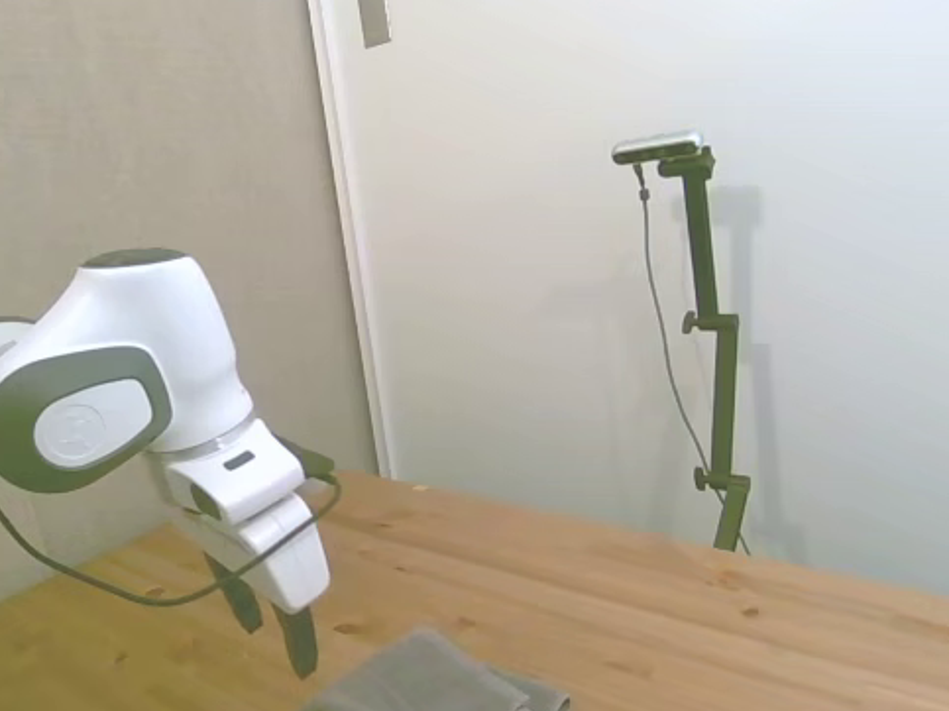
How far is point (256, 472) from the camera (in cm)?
52.7
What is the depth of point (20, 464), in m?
0.454
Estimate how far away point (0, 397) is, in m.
0.448
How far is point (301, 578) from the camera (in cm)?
53.6
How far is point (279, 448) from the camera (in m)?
0.548
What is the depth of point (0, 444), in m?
0.449
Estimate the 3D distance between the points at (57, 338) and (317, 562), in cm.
22.6
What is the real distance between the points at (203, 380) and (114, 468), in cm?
8.1
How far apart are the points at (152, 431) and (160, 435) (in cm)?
1.2
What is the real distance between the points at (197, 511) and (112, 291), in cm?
17.8
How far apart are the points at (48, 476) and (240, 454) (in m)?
0.126
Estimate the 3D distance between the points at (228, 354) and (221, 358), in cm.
1.0
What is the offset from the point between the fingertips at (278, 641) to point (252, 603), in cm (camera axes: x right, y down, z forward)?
-2.7, -2.5, 2.4
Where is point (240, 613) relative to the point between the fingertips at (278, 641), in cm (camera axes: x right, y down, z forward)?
-3.6, -1.8, 1.8
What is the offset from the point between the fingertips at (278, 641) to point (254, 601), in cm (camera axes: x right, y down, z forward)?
-2.5, -2.6, 2.5
